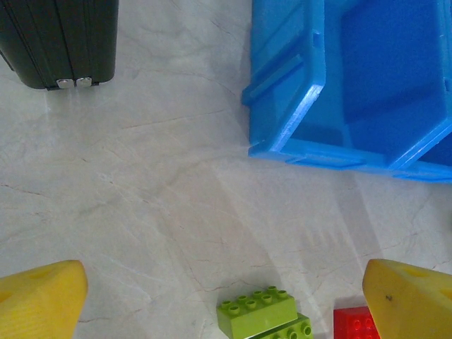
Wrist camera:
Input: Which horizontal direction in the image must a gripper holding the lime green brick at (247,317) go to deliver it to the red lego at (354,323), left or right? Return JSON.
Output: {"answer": "right"}
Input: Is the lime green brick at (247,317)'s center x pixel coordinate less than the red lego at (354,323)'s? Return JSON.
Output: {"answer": "yes"}
